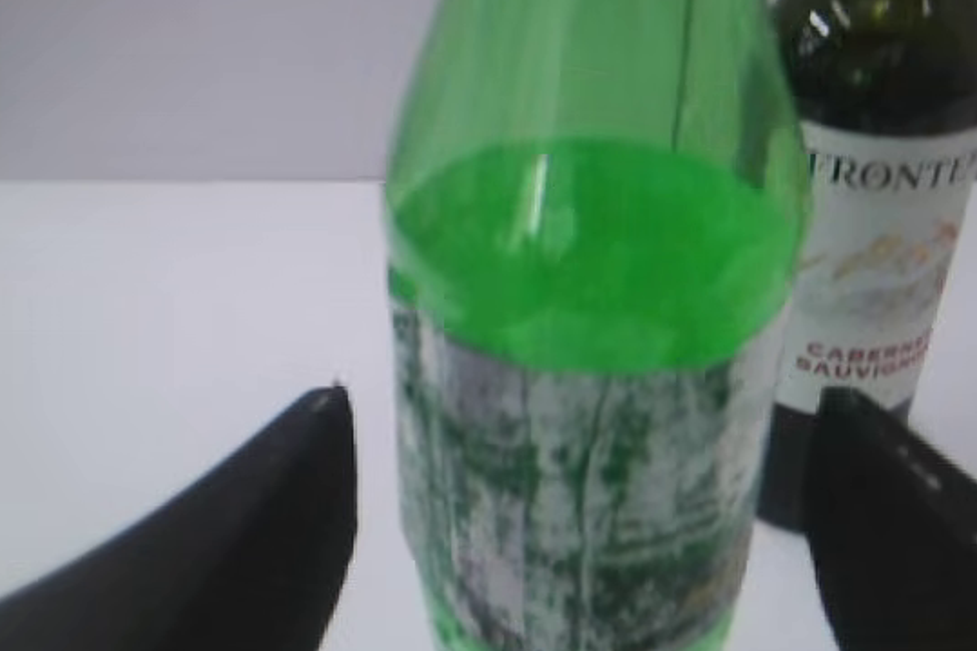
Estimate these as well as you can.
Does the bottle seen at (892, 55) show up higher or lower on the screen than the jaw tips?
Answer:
higher
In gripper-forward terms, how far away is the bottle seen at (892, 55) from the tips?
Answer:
4.1 inches
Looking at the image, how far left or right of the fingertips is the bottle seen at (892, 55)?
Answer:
2.8 inches right
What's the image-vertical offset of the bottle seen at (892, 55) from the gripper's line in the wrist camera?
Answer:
1.4 inches up
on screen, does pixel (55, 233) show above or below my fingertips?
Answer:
above
